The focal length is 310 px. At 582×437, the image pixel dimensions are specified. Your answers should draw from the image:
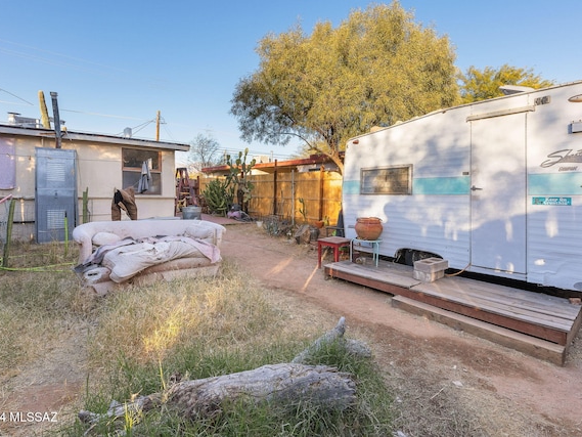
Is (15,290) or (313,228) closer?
(15,290)

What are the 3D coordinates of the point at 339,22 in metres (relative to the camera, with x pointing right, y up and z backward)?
(1.53, 6.27, -9.82)

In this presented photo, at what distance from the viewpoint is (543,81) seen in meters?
13.4

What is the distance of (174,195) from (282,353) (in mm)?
8765

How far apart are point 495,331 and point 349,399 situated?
2.41 m

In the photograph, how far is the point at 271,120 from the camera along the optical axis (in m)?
11.1

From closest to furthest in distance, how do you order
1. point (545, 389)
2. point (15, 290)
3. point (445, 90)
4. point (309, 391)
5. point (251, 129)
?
1. point (309, 391)
2. point (545, 389)
3. point (15, 290)
4. point (445, 90)
5. point (251, 129)

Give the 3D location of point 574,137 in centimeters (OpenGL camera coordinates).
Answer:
(338, 96, -362)

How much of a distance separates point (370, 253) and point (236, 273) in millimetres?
2848

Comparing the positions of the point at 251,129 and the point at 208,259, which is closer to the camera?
the point at 208,259

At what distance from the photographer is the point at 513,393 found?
7.99ft

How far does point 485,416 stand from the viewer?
2.13m

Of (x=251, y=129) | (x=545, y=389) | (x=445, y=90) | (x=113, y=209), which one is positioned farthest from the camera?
(x=251, y=129)

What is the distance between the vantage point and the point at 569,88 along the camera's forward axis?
371cm

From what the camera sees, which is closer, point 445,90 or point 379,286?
point 379,286

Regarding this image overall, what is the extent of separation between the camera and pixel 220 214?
15562 mm

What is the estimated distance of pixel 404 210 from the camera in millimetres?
5401

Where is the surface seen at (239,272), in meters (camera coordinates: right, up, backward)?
(-0.97, -1.03, -5.86)

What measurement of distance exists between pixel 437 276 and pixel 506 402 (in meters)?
2.42

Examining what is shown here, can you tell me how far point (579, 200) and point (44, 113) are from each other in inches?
693

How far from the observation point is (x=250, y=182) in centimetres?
1426

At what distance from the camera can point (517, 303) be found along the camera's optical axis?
11.9 ft

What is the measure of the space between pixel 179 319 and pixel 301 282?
2.76m
